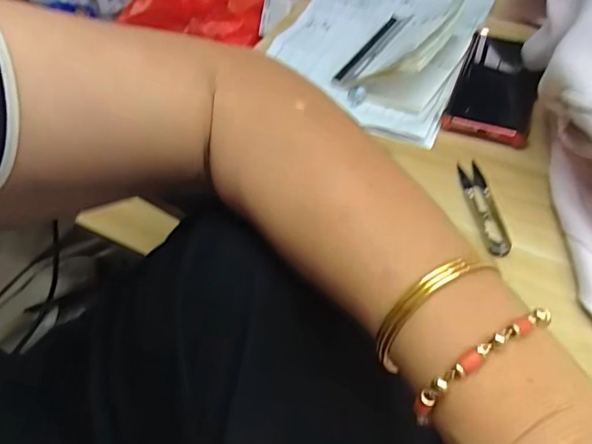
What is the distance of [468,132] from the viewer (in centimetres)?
43.7

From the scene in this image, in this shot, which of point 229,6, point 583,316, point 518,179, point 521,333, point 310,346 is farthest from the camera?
point 229,6

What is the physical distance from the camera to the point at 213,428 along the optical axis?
27.3 centimetres

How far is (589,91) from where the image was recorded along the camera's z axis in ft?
1.07

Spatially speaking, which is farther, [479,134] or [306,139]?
[479,134]

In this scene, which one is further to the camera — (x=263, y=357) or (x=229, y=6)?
(x=229, y=6)

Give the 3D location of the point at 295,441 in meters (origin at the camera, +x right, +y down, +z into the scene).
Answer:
(0.000, 0.123, 0.269)

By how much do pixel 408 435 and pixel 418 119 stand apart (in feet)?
0.96

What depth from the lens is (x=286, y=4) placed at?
1.888 ft

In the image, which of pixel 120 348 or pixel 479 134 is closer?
pixel 120 348

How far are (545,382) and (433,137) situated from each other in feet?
1.07

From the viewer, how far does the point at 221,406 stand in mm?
271

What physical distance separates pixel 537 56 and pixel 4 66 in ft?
1.48

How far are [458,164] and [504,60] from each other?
0.23m

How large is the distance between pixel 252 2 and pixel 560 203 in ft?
1.42

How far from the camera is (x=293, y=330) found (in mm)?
249

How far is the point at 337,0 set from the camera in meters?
0.58

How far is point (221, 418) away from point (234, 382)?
0.02 meters

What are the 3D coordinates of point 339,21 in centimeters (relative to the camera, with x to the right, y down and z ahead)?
(5.0, -22.9, 54.5)

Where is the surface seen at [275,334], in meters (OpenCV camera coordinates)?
(-0.011, 0.059, 0.253)

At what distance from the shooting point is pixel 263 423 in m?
0.27

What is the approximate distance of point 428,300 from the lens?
171 mm

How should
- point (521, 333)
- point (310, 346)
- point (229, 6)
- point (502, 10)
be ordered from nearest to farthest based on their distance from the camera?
point (521, 333) → point (310, 346) → point (502, 10) → point (229, 6)
